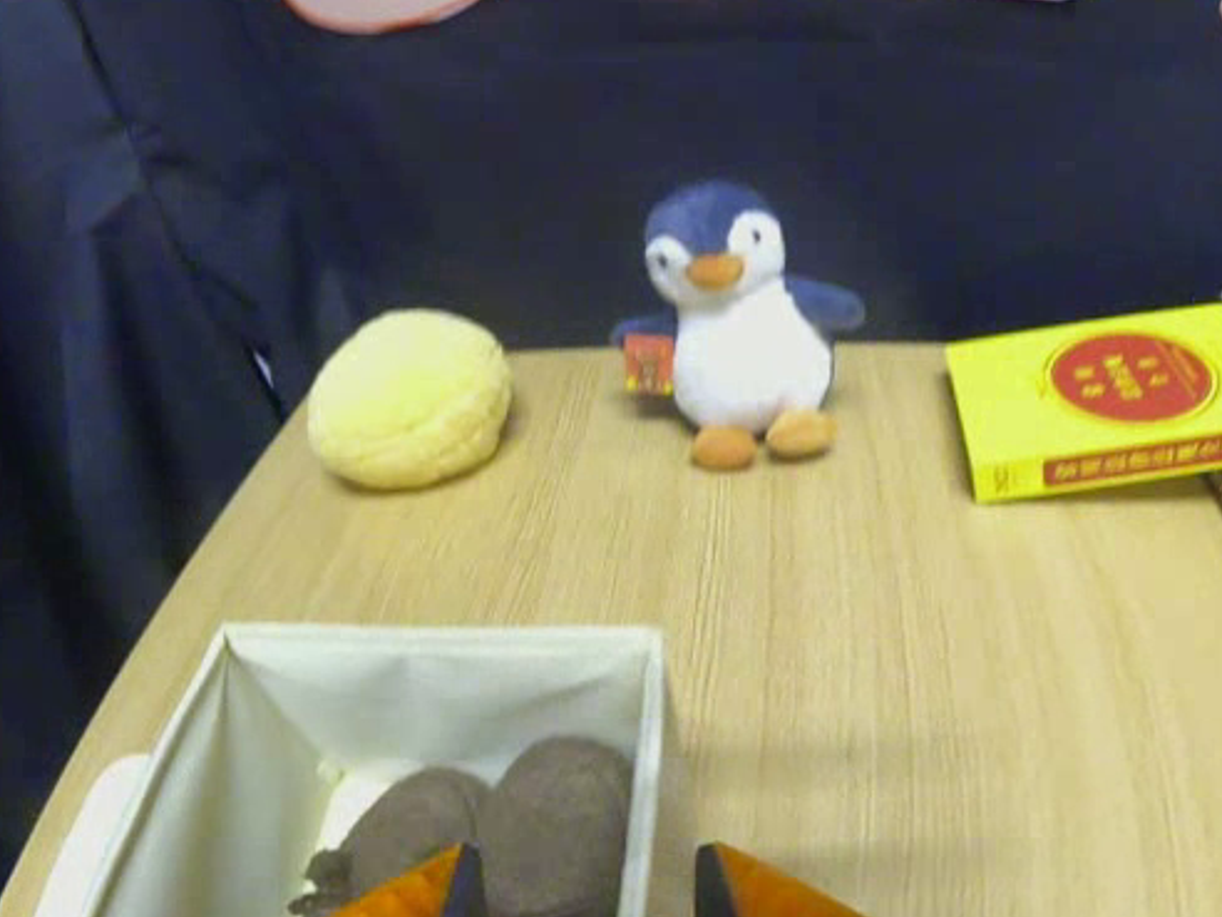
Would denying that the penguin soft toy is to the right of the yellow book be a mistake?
no

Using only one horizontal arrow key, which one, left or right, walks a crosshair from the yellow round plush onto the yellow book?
right

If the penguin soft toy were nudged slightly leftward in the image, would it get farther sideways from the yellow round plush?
no

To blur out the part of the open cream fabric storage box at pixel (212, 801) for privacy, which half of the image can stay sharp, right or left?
right

